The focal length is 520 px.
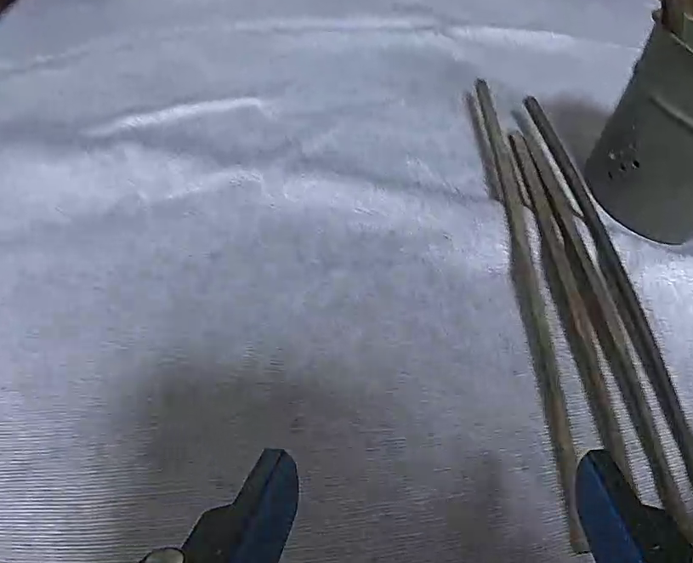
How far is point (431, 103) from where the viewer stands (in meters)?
0.282

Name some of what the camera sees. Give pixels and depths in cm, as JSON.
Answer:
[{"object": "grey cloth", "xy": [178, 251], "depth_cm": 20.2}, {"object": "grey perforated holder", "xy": [684, 139], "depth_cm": 18.3}]

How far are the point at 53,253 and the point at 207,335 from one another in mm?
84

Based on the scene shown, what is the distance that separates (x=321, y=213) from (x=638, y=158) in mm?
144

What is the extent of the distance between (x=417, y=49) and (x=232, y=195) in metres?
0.182

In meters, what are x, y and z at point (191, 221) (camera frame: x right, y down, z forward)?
(-0.065, -0.025, 0.212)

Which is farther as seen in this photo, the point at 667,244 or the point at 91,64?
the point at 91,64

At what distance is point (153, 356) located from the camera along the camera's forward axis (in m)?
0.173

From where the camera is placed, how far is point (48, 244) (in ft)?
0.657

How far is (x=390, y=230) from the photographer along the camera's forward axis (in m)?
0.214

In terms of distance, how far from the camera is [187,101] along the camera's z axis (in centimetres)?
26.8

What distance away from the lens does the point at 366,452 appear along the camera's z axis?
157mm

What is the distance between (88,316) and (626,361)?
0.206 meters

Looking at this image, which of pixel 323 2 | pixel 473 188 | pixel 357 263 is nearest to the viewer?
pixel 357 263

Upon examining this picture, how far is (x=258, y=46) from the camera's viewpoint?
0.312 meters

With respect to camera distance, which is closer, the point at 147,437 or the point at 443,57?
the point at 147,437

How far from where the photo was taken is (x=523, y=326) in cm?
19.0

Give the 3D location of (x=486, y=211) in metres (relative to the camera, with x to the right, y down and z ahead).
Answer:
(0.062, -0.032, 0.227)
